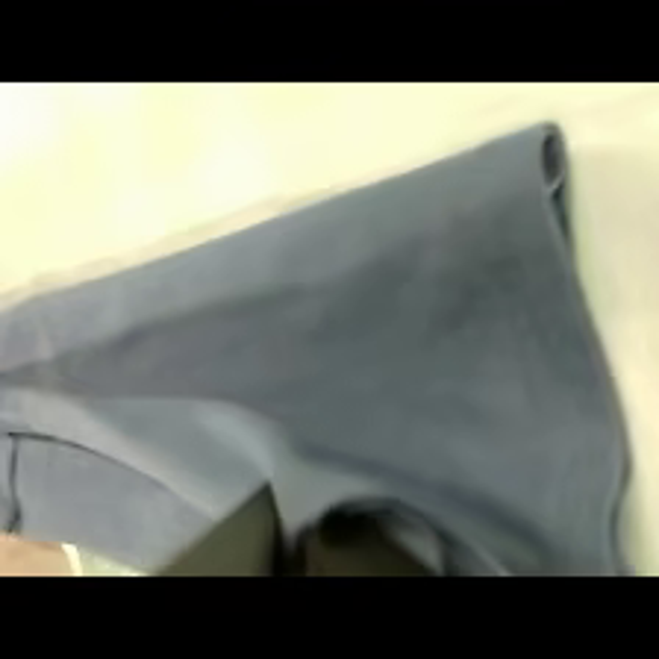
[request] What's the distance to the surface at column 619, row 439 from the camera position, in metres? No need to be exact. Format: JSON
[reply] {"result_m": 0.17}
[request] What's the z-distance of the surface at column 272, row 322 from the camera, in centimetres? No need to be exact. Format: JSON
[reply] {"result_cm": 24}
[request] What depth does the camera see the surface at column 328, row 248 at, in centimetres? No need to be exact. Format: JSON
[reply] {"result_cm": 22}
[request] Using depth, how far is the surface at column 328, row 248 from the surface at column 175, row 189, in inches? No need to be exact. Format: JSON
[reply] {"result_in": 4}
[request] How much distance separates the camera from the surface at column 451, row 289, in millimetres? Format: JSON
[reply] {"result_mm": 195}
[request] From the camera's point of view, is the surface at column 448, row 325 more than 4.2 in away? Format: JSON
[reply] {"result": true}
